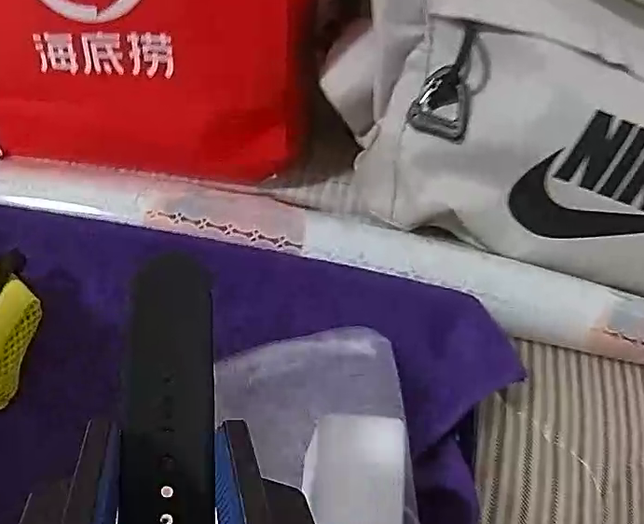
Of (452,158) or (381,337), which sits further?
(452,158)

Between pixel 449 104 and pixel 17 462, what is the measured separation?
0.273m

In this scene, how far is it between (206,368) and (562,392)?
0.753 feet

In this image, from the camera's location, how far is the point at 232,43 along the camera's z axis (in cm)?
30.1

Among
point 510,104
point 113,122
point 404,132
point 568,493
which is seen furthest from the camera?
point 113,122

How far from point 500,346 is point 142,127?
0.810 ft

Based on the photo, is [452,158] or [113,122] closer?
[452,158]

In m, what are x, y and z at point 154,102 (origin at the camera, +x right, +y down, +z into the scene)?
(-0.099, -0.099, 0.332)

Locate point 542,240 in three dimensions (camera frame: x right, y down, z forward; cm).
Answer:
(12.2, -1.3, 29.7)

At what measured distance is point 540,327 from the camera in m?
0.290

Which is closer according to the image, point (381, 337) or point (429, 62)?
point (381, 337)

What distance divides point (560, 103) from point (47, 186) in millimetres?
284

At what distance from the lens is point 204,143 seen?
0.348 meters

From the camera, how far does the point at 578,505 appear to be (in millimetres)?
241

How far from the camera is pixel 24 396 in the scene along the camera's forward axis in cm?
23.9

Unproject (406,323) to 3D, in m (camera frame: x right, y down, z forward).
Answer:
(0.041, 0.028, 0.272)

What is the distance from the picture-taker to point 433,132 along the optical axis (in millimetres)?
295

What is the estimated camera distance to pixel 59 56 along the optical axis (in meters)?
0.316

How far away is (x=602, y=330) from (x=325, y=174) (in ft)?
0.685

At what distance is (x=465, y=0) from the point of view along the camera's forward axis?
0.900 ft

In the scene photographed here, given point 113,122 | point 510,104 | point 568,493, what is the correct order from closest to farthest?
point 568,493 < point 510,104 < point 113,122

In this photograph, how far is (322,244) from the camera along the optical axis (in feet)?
0.946

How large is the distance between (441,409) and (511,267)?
92 millimetres
